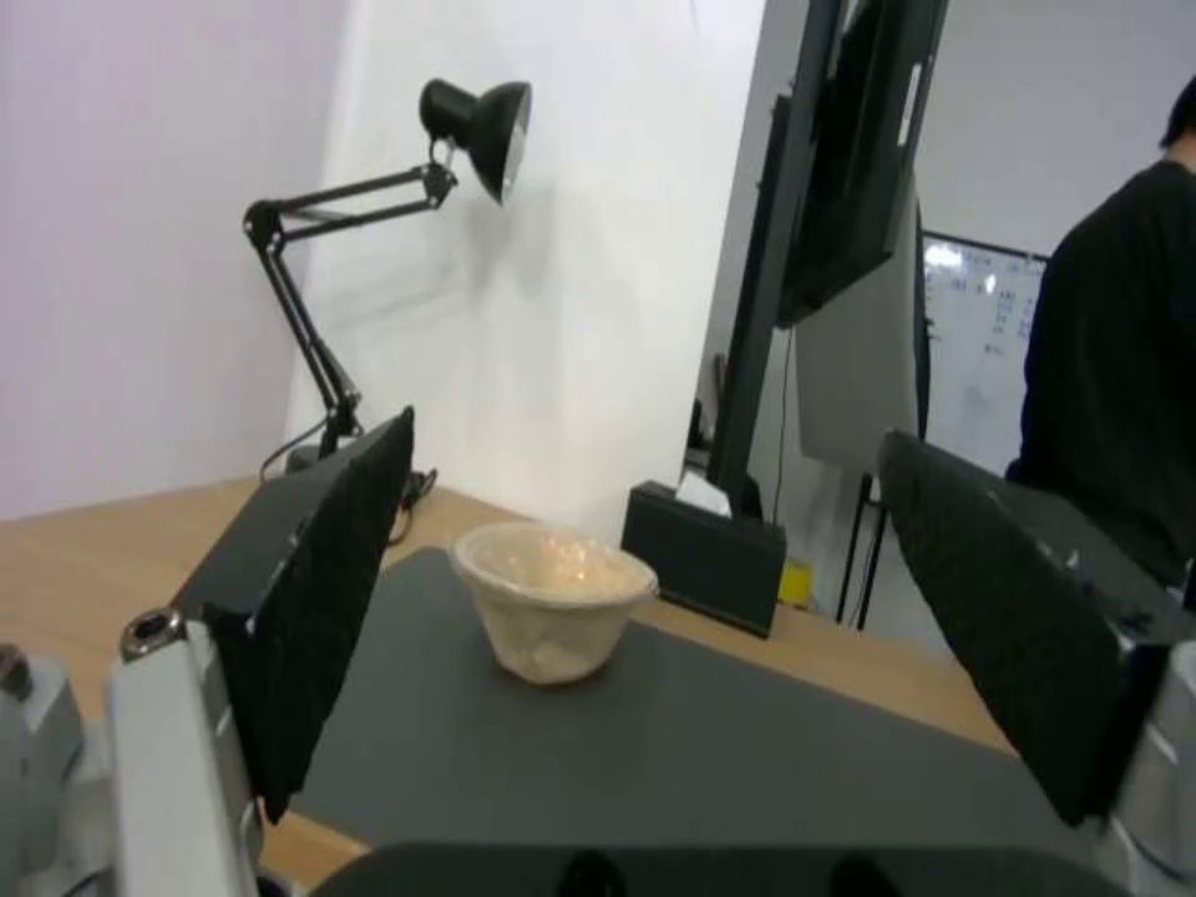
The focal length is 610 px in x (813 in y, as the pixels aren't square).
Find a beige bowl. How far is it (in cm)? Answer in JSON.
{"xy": [546, 627], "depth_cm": 45.4}
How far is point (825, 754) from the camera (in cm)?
51.2
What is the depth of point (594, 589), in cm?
58.3
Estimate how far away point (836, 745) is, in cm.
53.1
